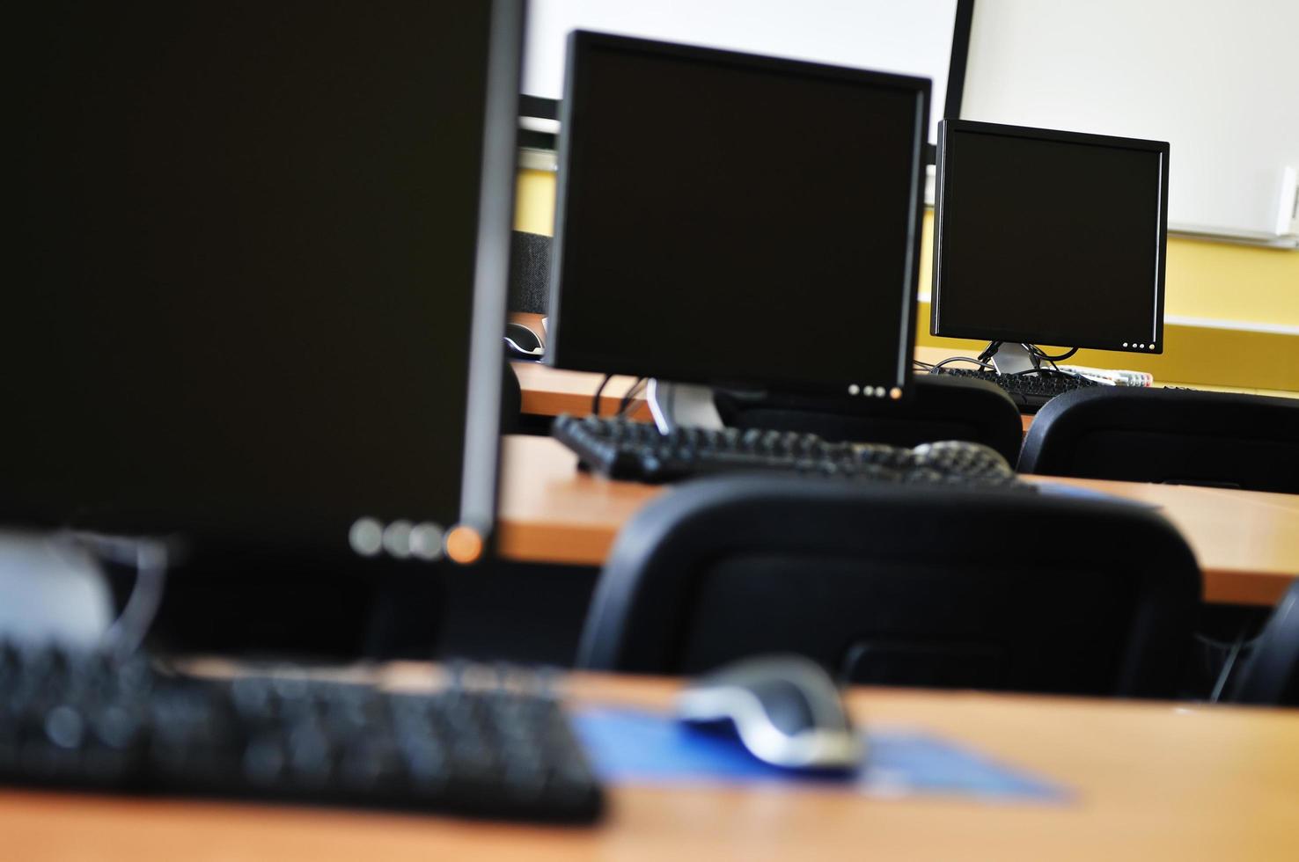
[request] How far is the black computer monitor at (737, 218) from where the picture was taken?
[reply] Around 240 cm
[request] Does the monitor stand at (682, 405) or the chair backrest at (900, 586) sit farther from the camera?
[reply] The monitor stand
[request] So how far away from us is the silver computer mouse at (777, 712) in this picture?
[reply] Around 131 cm
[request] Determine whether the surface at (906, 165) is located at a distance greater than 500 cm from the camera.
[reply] No
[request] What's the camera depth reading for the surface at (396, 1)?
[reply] Around 146 cm
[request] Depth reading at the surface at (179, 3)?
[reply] Around 145 cm
